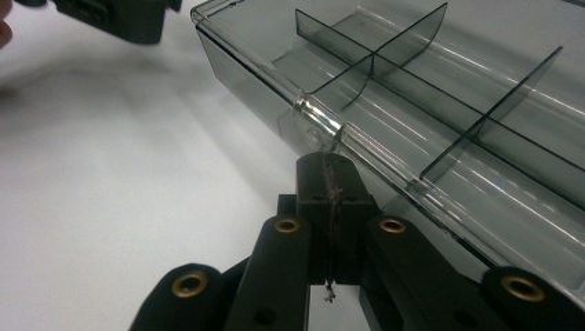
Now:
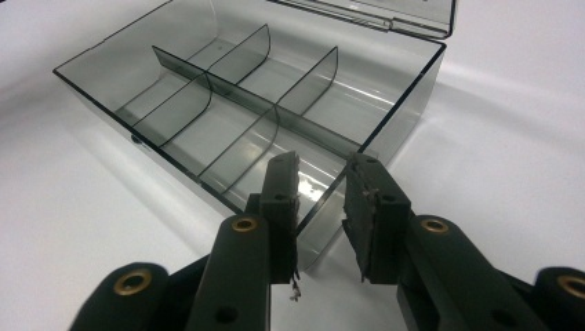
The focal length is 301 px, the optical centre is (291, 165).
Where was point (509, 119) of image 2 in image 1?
out of view
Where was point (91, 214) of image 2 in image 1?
[218, 205]
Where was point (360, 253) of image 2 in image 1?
on the gripper
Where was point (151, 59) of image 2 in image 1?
[289, 26]
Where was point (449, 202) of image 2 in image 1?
out of view
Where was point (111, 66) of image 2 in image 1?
[251, 28]
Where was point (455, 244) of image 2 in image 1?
on the gripper
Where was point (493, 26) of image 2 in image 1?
out of view
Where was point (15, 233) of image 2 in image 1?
[131, 210]
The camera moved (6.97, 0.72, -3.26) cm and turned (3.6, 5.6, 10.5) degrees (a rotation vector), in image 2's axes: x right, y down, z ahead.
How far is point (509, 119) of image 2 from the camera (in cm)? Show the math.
Same point in image 1: out of view, so can't triangulate
Estimated depth ≈ 16.8 cm
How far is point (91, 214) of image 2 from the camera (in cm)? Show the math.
Same point in image 1: (218, 205)
Lens distortion: small
Without the rotation = (218, 205) rotated by (-3.6, -5.6, -10.5) degrees = (196, 242)
Parallax in x = 196 - 91 = 105 px
Pixels from centre = 196 - 291 = -95 px
Depth = (focal length × move right - pixels from centre × move ahead) / parallax = (301 × 6.97 - (-95) × (-3.26)) / 105 = (2097.97 - 309.7) / 105 = 1788.27 / 105 = 17.0 cm
